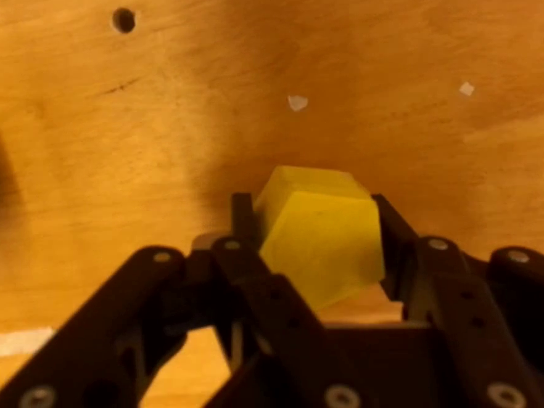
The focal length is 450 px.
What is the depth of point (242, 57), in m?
0.177
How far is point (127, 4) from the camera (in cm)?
17.7
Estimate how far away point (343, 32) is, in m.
0.170
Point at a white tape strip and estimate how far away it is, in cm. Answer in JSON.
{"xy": [21, 342], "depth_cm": 23.1}
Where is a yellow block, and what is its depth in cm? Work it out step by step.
Pixel: (317, 209)
Opposite edges: (312, 169), (327, 304)
Span in pixels = sqrt((327 - 312)^2 + (304 - 169)^2) = 136 px
Physical span: about 4.6 cm
Distance from the camera = focal length * physical span / span in pixels = 450 * 4.6 / 136 = 15.2 cm
